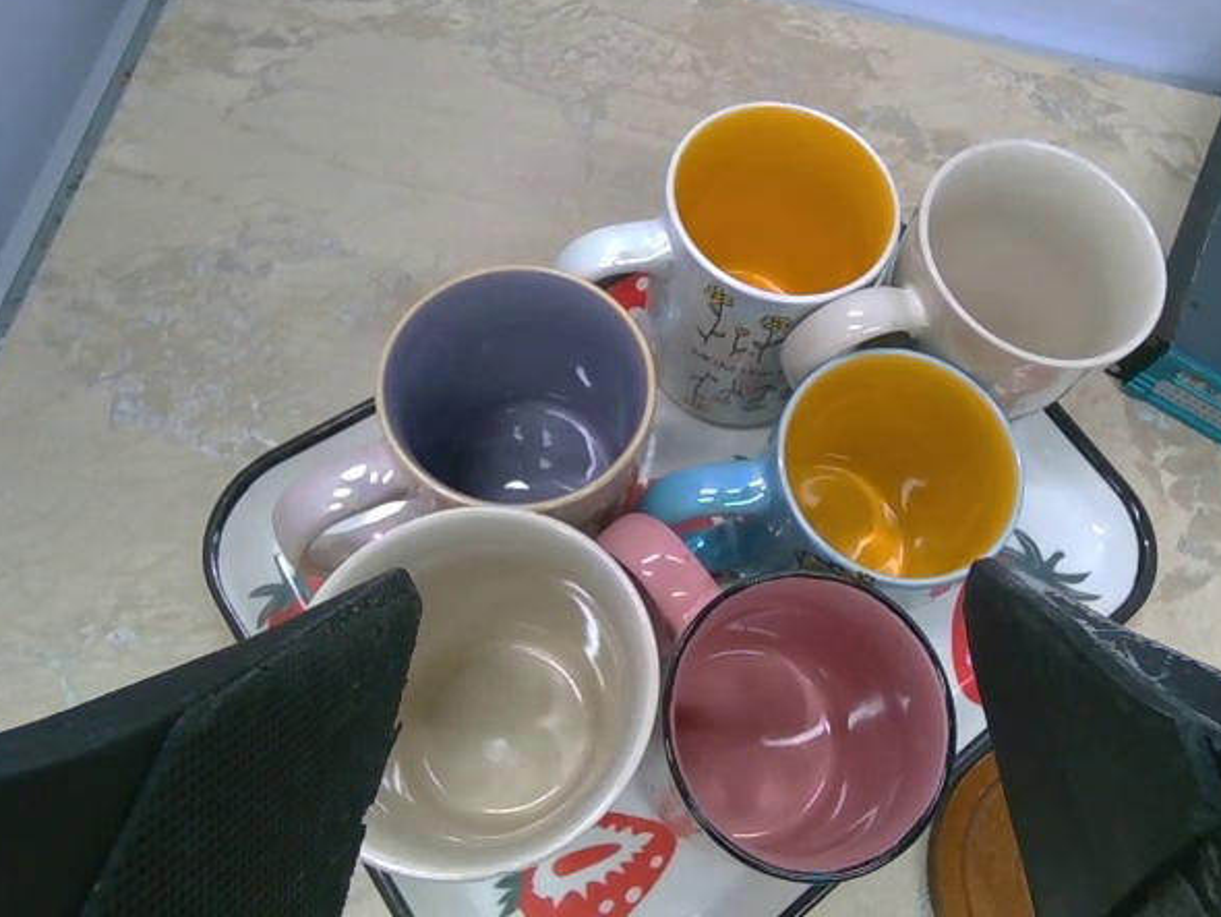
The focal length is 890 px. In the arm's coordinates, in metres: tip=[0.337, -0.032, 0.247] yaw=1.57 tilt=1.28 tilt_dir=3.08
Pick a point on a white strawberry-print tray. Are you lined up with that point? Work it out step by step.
White strawberry-print tray: pixel (642, 870)
Where the gripper would land, going straight down: (647, 677)
Gap right in the picture ≈ 0.012 m
Gap up in the picture ≈ -0.049 m
Picture right, in the arm's axes = (cos(yaw), sin(yaw)) = (cos(1.57), sin(1.57)) = (0.001, 1.000)
Picture up, in the arm's axes = (-sin(yaw), cos(yaw)) = (-1.000, 0.001)
Move = gap right × picture right + gap up × picture up = 0.012 × (0.001, 1.000) + (-0.049) × (-1.000, 0.001) = (0.049, 0.012) m
Target = tip + move = (0.337, -0.032) + (0.049, 0.012) = (0.386, -0.020) m
Distance to move = √(0.049² + 0.012²) = 0.050 m
Lined up (within 0.02 m)? 0.050 ≥ 0.02, so no
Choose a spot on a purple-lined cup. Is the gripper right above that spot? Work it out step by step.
Purple-lined cup: pixel (514, 373)
Where the gripper would land, going straight down: (647, 677)
Gap right in the picture ≈ -0.051 m
Gap up in the picture ≈ 0.128 m
Picture right, in the arm's axes = (cos(yaw), sin(yaw)) = (cos(1.57), sin(1.57)) = (0.001, 1.000)
Picture up, in the arm's axes = (-sin(yaw), cos(yaw)) = (-1.000, 0.001)
Move = gap right × picture right + gap up × picture up = -0.051 × (0.001, 1.000) + 0.128 × (-1.000, 0.001) = (-0.128, -0.051) m
Target = tip + move = (0.337, -0.032) + (-0.128, -0.051) = (0.209, -0.083) m
Distance to move = √((-0.128)² + (-0.051)²) = 0.138 m
Lined up (within 0.02 m)? 0.138 ≥ 0.02, so no
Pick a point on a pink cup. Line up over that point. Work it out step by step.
Pink cup: pixel (806, 719)
Where the gripper would land, going straight down: (647, 677)
Gap right in the picture ≈ 0.071 m
Gap up in the picture ≈ 0.005 m (as if seen from straight overhead; perspective puts the point's pixel below the landing spot)
Picture right, in the arm's axes = (cos(yaw), sin(yaw)) = (cos(1.57), sin(1.57)) = (0.001, 1.000)
Picture up, in the arm's axes = (-sin(yaw), cos(yaw)) = (-1.000, 0.001)
Move = gap right × picture right + gap up × picture up = 0.071 × (0.001, 1.000) + 0.005 × (-1.000, 0.001) = (-0.005, 0.071) m
Target = tip + move = (0.337, -0.032) + (-0.005, 0.071) = (0.332, 0.039) m
Distance to move = √((-0.005)² + 0.071²) = 0.071 m
Lined up before moving (within 0.02 m)? 0.071 ≥ 0.02, so no
